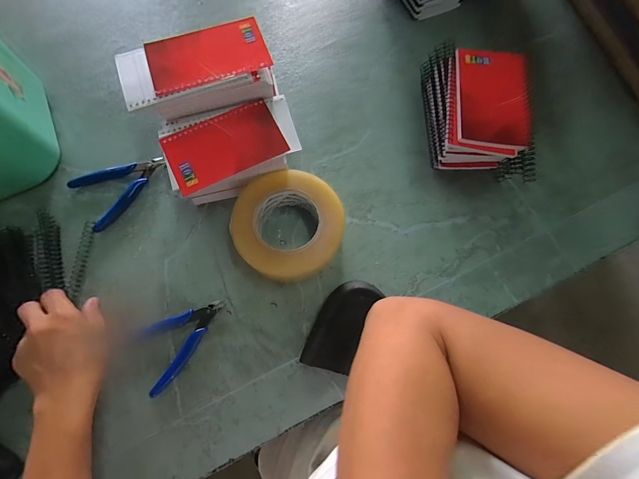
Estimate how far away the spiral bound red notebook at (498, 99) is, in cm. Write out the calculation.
Opposite edges: (492, 51), (492, 146)
Physical size ≈ 11.1 cm
Size in pixels = 146 − 51 = 95 px
Focal length ≈ 300 px
Depth = focal length × physical size / size in pixels = 300 × 11.1 / 95 = 35.1 cm
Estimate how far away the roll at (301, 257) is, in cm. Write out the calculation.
Opposite edges: (229, 225), (345, 225)
Physical size ≈ 14.3 cm
Size in pixels = 345 − 229 = 116 px
Depth = focal length × physical size / size in pixels = 300 × 14.3 / 116 = 37.0 cm
